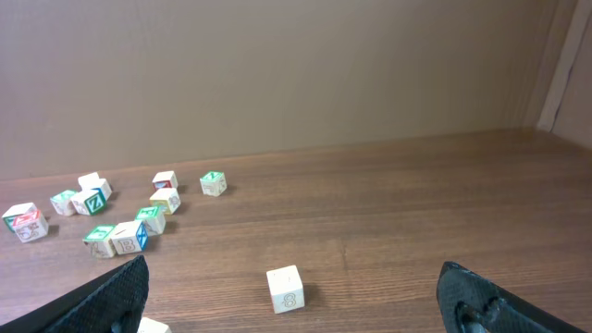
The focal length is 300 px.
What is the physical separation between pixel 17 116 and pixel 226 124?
0.397m

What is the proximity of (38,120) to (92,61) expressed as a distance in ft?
0.569

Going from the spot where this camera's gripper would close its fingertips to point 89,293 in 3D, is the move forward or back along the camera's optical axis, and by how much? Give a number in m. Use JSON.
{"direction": "back", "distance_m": 0.026}

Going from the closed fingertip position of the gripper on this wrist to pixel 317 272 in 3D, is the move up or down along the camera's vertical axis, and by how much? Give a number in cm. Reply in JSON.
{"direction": "down", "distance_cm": 8.3}

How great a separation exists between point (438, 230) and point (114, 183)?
56.2cm

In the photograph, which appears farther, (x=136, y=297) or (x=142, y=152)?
(x=142, y=152)

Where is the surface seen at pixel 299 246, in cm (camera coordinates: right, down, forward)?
(0.8, 10.0, 37.1)

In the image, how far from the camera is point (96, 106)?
0.572 m

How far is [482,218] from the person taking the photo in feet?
1.273

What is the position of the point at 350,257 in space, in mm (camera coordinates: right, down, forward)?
(66, 106, 347)

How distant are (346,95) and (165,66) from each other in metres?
0.346

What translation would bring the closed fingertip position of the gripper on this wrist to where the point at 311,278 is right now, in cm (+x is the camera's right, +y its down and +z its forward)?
(2.0, 8.8, 23.0)

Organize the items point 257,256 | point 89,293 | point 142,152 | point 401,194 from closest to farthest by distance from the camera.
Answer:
point 89,293 < point 257,256 < point 401,194 < point 142,152

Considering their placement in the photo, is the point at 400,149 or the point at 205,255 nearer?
the point at 205,255

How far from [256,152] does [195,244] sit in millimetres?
283

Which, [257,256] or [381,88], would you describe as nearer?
[257,256]

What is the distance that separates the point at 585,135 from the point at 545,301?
17.71 inches

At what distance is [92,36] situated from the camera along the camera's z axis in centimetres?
51.6

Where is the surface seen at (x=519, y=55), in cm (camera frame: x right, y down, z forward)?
(44.0, -21.4, 57.7)

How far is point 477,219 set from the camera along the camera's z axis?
1.270ft

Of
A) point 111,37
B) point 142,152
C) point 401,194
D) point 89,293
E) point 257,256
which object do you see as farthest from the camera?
point 142,152

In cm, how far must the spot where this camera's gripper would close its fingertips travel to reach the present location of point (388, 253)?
28.3

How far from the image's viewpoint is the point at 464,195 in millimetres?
438

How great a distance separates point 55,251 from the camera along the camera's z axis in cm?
40.3

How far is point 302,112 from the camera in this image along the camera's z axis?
1.980ft

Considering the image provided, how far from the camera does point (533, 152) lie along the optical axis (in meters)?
0.536

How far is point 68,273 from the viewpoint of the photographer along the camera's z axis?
0.363 m
